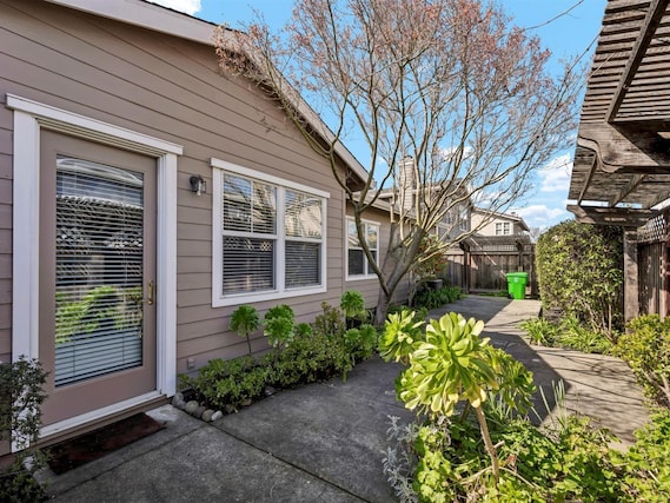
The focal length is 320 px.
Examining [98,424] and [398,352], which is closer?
[398,352]

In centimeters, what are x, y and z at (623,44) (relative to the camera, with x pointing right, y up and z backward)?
(157, 113, -169)

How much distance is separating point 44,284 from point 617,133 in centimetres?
432

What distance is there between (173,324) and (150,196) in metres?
1.31

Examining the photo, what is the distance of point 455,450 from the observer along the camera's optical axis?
1963 mm

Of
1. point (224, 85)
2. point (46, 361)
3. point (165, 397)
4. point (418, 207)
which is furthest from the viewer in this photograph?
point (418, 207)

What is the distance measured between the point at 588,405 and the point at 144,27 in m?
5.69

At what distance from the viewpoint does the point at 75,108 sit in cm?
278

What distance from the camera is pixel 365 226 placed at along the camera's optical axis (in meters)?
8.52

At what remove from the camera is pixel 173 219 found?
3374 millimetres

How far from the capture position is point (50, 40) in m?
2.68

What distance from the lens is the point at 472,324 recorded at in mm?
1502

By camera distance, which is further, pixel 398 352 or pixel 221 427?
pixel 221 427

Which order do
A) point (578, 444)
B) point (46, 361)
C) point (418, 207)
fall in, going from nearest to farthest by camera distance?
point (578, 444) → point (46, 361) → point (418, 207)

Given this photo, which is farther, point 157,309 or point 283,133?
point 283,133

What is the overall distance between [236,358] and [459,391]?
120 inches

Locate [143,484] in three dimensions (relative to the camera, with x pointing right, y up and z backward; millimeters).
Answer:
(-1254, -1530, -2184)

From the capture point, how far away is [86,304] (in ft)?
9.48

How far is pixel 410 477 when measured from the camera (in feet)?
6.83

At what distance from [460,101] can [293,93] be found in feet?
8.68

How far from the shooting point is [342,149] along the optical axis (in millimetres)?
5530

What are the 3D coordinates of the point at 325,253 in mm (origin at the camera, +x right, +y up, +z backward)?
(-146, -38, -5426)

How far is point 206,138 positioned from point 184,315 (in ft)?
6.50
